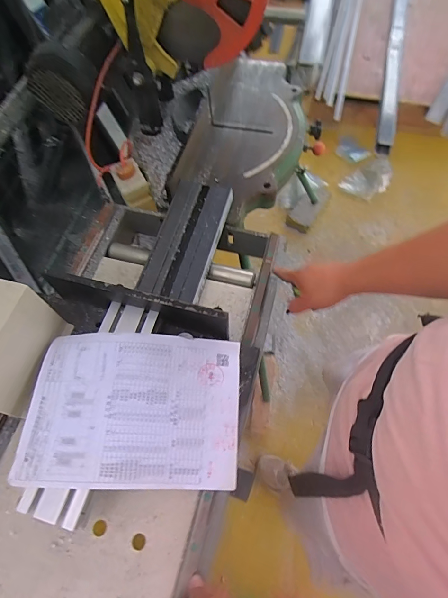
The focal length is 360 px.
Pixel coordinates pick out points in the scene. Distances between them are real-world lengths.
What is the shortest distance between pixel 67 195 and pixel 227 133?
1.302 meters

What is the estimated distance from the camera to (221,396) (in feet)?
1.780

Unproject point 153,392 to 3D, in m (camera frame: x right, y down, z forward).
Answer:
(-0.103, 0.135, 0.523)

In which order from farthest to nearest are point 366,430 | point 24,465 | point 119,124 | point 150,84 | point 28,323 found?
point 119,124 → point 150,84 → point 28,323 → point 24,465 → point 366,430

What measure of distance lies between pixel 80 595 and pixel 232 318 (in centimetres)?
44.7

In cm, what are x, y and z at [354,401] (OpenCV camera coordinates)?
(14.9, 11.6, 41.2)

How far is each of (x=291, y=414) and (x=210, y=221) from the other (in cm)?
87.4

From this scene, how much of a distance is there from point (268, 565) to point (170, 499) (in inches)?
32.48

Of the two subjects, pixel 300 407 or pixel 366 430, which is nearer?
pixel 366 430

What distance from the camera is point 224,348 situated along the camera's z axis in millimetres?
568

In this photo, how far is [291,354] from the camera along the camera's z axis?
1.413 metres

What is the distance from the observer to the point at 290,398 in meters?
1.334

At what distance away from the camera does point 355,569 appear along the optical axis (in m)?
0.413

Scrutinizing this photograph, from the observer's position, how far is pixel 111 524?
1.691ft

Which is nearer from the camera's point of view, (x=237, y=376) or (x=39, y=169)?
(x=237, y=376)

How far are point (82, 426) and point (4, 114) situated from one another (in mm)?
1064

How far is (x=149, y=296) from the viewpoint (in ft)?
1.763

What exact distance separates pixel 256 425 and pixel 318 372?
0.329m

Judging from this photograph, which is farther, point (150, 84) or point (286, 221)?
point (286, 221)

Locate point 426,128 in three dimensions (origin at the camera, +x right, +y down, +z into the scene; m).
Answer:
(1.099, -0.925, 1.956)

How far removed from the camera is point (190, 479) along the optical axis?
49.6 cm

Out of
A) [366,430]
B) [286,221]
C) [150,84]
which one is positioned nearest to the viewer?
[366,430]

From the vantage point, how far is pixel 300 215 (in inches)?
66.57
